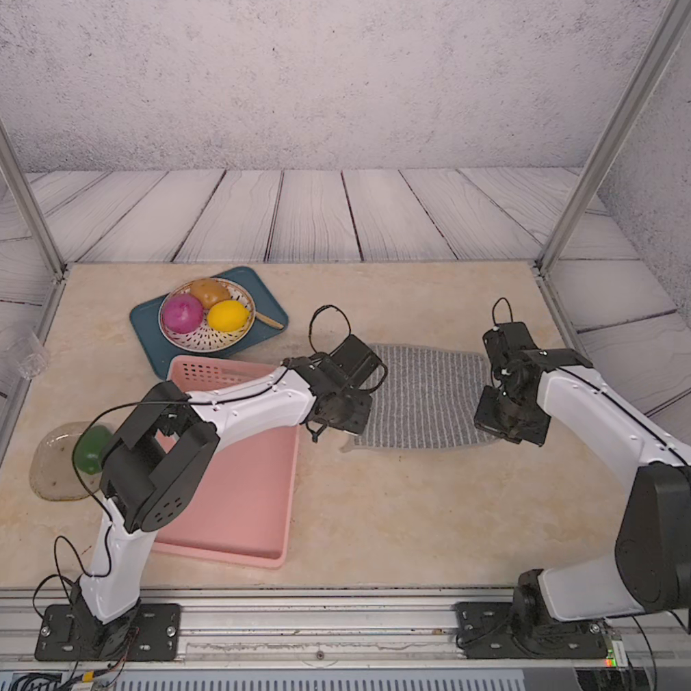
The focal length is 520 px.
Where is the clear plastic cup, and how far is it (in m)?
(20, 345), 1.048 m
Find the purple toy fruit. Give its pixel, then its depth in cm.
(181, 313), 105.7 cm
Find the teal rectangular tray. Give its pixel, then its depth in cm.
(263, 302), 115.4 cm
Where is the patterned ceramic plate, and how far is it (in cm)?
(204, 339), 108.4 cm
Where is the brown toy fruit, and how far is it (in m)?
(210, 292), 1.110 m
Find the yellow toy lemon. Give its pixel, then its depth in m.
(226, 315), 1.083 m
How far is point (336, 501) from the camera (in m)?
0.88
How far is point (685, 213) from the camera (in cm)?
85.0
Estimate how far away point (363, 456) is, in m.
0.93
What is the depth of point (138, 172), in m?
1.08
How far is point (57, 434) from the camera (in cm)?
94.4
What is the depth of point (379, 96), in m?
0.96
